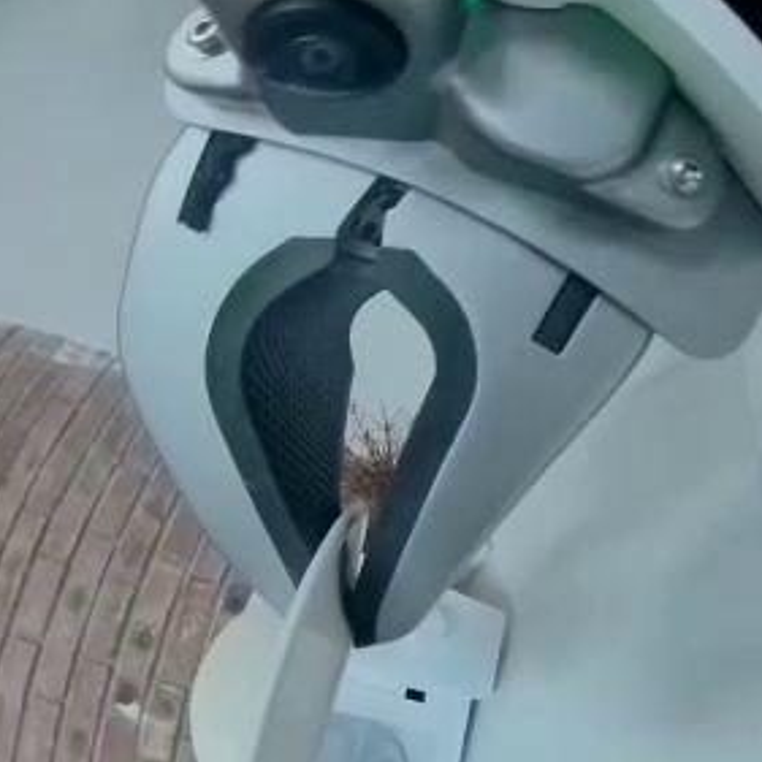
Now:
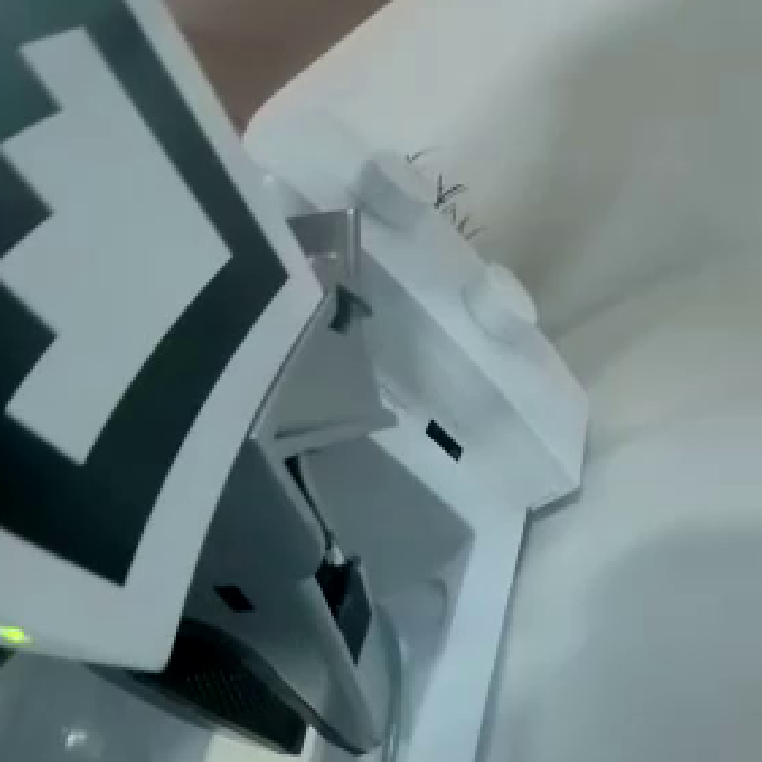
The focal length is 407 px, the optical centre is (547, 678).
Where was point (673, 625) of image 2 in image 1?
out of view
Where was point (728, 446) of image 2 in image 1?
[558, 676]
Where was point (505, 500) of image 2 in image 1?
[453, 697]
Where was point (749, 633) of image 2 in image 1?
out of view
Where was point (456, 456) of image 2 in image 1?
[422, 699]
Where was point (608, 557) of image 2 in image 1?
[502, 736]
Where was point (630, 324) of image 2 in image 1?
[554, 474]
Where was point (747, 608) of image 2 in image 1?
out of view
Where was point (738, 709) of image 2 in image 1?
out of view
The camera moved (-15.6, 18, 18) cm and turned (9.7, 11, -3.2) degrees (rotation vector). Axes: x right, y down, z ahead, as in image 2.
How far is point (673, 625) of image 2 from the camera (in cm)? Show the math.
Same point in image 1: out of view, so can't triangulate
Depth ≈ 16.0 cm
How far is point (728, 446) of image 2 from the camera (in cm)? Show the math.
Same point in image 1: (558, 676)
Lens distortion: too large to triangulate
Depth ≈ 18.6 cm
